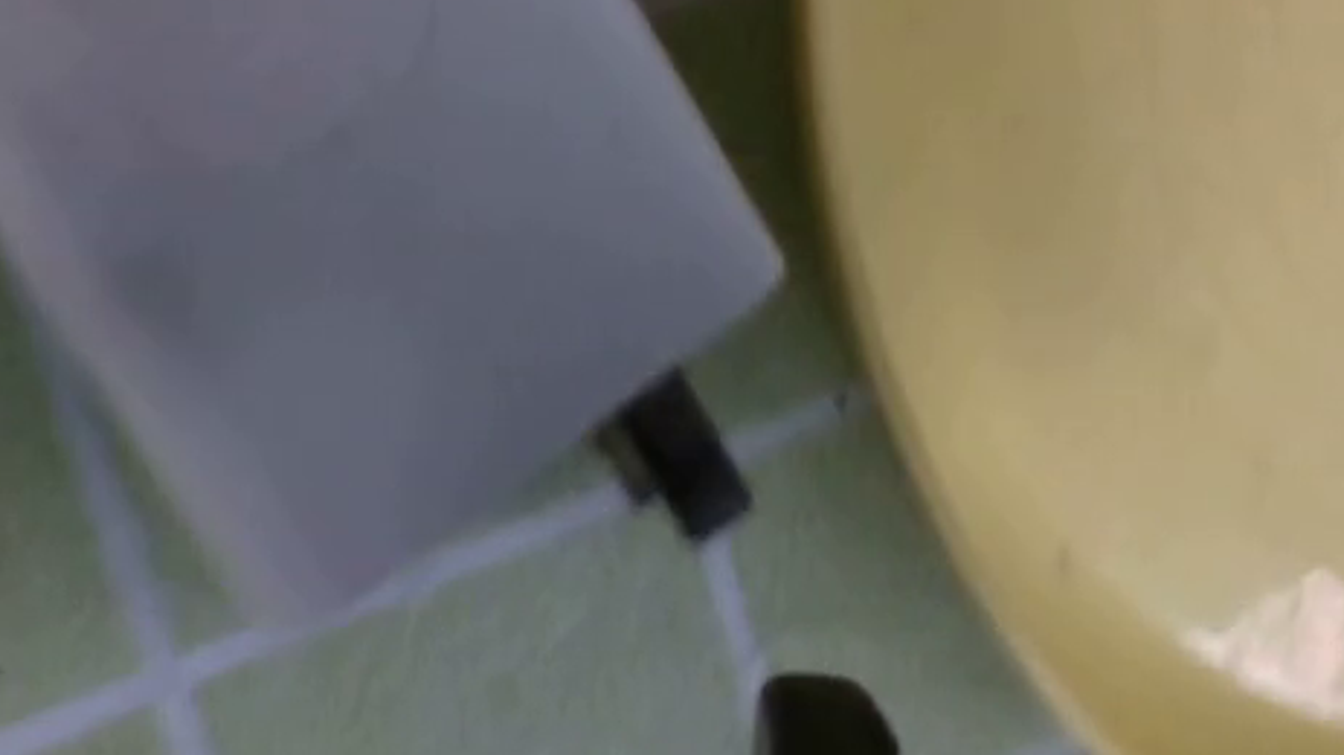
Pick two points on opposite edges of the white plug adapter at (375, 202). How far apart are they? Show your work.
True size ≈ 4.4 cm
Edge pixels: (89, 379), (653, 33)
Size in pixels = √((653 − 89)² + (379 − 33)²) = 662 px
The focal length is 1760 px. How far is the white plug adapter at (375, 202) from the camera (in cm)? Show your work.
Distance = focal length × true size ÷ size in pixels = 1760 × 4.4 ÷ 662 = 11.7 cm
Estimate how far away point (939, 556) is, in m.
0.16
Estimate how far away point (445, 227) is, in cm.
11.6
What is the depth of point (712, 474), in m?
0.15
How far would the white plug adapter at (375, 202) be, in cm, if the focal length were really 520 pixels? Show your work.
Distance = focal length × true size ÷ size in pixels = 520 × 4.4 ÷ 662 = 3.5 cm
